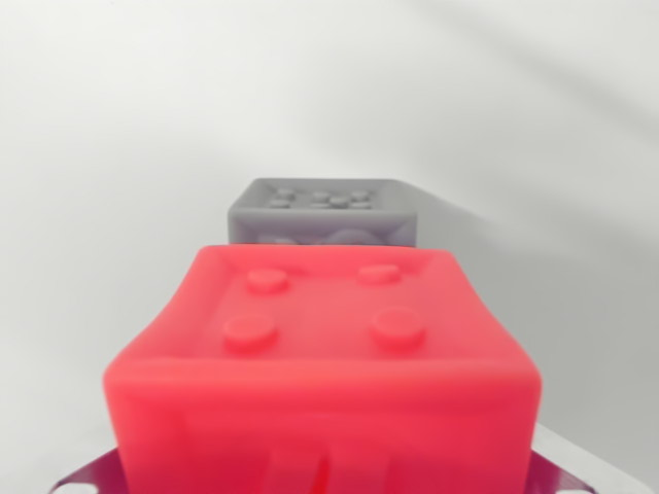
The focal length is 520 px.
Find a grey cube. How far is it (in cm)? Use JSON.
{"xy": [307, 211], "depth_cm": 14.7}
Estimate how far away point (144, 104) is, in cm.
18.6
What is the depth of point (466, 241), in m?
0.202
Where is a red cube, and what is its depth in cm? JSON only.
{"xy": [301, 369], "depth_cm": 6.7}
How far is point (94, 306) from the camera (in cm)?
20.9
